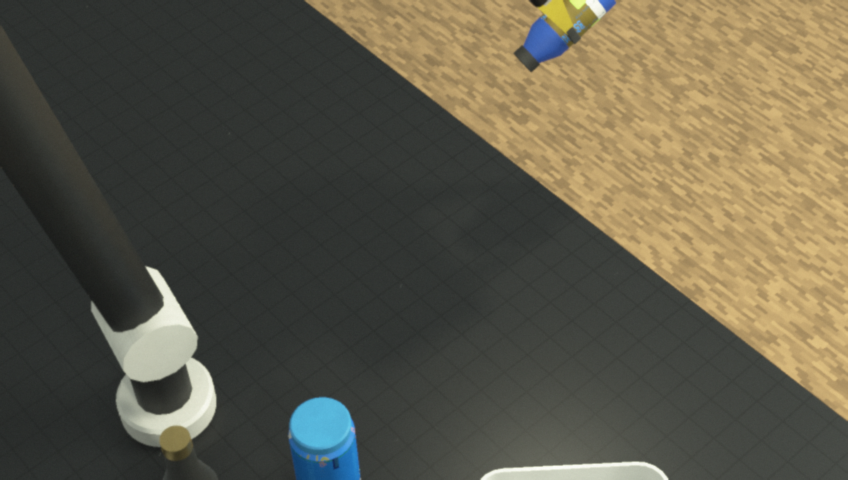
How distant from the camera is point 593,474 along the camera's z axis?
1.566 metres

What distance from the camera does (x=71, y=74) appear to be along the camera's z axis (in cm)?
204.5

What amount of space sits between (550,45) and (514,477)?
1.571 feet

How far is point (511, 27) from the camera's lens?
335.8cm

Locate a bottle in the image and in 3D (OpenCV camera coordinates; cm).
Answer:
(554, 37), at (14.3, -22.2, 154.3)

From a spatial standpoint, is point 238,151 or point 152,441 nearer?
point 152,441

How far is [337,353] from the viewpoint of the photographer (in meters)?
1.712

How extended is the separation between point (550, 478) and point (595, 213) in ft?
4.780

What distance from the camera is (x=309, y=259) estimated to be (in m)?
1.809

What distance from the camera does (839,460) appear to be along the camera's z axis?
5.241 feet

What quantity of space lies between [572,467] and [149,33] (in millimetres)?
967

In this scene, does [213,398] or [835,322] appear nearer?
[213,398]

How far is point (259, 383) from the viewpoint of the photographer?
168.6 cm

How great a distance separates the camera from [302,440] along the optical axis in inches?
57.51

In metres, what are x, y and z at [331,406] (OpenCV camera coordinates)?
(-0.098, 0.176, 1.487)

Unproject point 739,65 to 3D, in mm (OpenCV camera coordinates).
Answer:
(728, -403, 3253)

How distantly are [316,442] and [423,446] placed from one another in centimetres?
20.1

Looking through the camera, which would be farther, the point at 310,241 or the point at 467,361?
the point at 310,241
